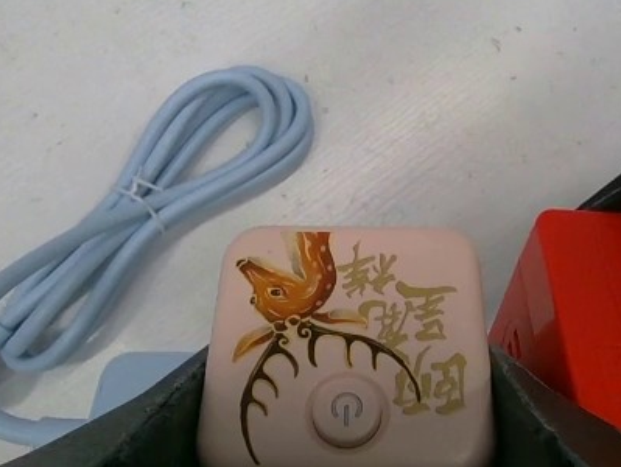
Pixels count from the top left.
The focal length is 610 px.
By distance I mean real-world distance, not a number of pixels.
Question: Compute the norm of the vector from the spot at (223,33) to the spot at (143,270). Reply in plain English.
Answer: In the real scene, the spot at (223,33) and the spot at (143,270) are separated by 0.122 m, point to point.

Question: What distance separates the spot at (143,270) from the camera? Reply in plain English.
Answer: The camera depth at the spot at (143,270) is 0.296 m.

Question: Please report the distance between the lens and the spot at (203,168). Reply in plain English.
Answer: The z-distance from the camera to the spot at (203,168) is 0.303 m.

Question: If you stretched a string from the spot at (83,214) straight to the spot at (203,168), how long would it be? Reply in plain English.
Answer: The actual distance between the spot at (83,214) and the spot at (203,168) is close to 0.059 m.

Question: Can you measure the spot at (316,137) to the spot at (59,302)? Reply in plain English.
Answer: Going straight from the spot at (316,137) to the spot at (59,302) covers 0.140 m.

Question: So how far away from us is the spot at (59,142) in this picture? Reply in plain English.
Answer: The spot at (59,142) is at a depth of 0.304 m.

